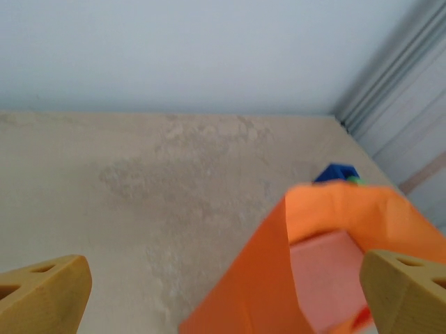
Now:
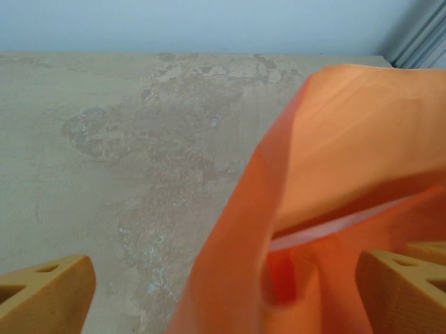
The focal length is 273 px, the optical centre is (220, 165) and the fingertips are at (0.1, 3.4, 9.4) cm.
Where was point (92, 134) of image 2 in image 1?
[121, 180]
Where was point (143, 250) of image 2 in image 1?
[164, 266]
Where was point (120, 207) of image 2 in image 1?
[146, 235]
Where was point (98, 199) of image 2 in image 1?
[130, 229]
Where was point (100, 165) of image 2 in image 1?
[129, 204]
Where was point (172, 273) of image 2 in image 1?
[184, 283]
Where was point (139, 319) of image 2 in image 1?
[165, 313]
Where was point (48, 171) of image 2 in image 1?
[93, 208]
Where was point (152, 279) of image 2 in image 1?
[171, 286]
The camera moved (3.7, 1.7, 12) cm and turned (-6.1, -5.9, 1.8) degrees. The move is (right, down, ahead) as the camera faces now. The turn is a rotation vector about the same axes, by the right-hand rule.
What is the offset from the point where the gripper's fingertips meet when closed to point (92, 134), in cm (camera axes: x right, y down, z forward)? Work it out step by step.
Same point in image 1: (121, 180)
Lens distortion: small
Without the rotation = (121, 180) rotated by (6.1, 5.9, -1.8) degrees = (152, 153)
Parallax in x = 152 - 92 = 60 px
Pixels from centre = 152 - 220 = -68 px
Depth = (focal length * move right - pixels from centre * move ahead) / parallax = (273 * 3.7 - (-68) * 12) / 60 = (1010.1 - (-816)) / 60 = 1826.1 / 60 = 30.4 cm
Right of the camera = (x - centre x) * depth / focal length = (92 - 220) * 30.4 / 273 = -14.3 cm
Down from the camera = (y - centre y) * depth / focal length = (134 - 165) * 30.4 / 273 = -3.5 cm
From the fingertips = (right, down, depth) - fingertips = (-14.3, -3.5, 30.4) - (0.1, 3.4, 9.4) = (-14.4, -6.9, 21.0) cm
Between the fingers? no
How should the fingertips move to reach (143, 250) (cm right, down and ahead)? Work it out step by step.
Same point in image 1: (164, 266)
Lens distortion: small
Without the rotation = (164, 266) rotated by (6.1, 5.9, -1.8) degrees = (197, 234)
Parallax in x = 197 - 143 = 54 px
Pixels from centre = 197 - 220 = -23 px
Depth = (focal length * move right - pixels from centre * move ahead) / parallax = (273 * 3.7 - (-23) * 12) / 54 = (1010.1 - (-276)) / 54 = 1286.1 / 54 = 23.8 cm
Right of the camera = (x - centre x) * depth / focal length = (143 - 220) * 23.8 / 273 = -6.7 cm
Down from the camera = (y - centre y) * depth / focal length = (250 - 165) * 23.8 / 273 = 7.4 cm
From the fingertips = (right, down, depth) - fingertips = (-6.7, 7.4, 23.8) - (0.1, 3.4, 9.4) = (-6.8, 4.0, 14.4) cm
Between the fingers? no
